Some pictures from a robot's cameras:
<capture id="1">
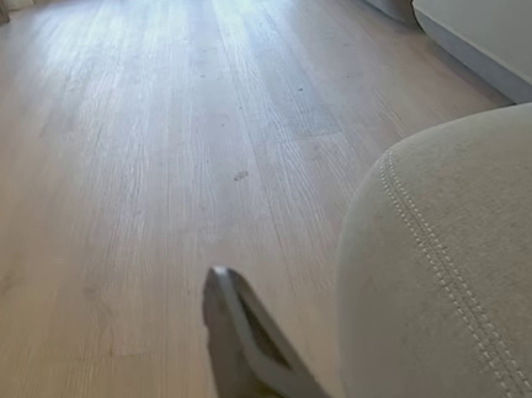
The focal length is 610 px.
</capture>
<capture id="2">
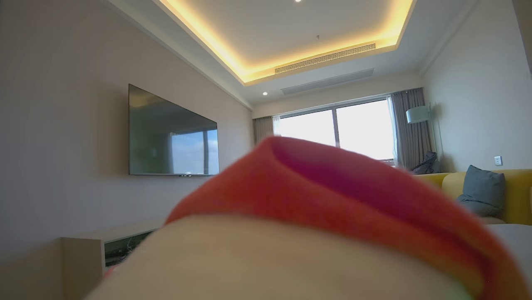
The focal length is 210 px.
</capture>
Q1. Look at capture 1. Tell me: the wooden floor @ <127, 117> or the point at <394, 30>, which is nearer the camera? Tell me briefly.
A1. Closer: the wooden floor @ <127, 117>

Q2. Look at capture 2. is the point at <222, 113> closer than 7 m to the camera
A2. Yes

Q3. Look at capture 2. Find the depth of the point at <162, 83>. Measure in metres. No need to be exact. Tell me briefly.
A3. 2.1 m, roughly.

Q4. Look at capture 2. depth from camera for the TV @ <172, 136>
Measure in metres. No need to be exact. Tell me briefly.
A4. 2.0 m from the camera.

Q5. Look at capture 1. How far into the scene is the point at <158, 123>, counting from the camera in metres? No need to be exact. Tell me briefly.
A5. The point at <158, 123> sits about 1.5 m away.

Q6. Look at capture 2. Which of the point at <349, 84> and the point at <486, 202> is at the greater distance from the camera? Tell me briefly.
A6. It's the point at <349, 84>.

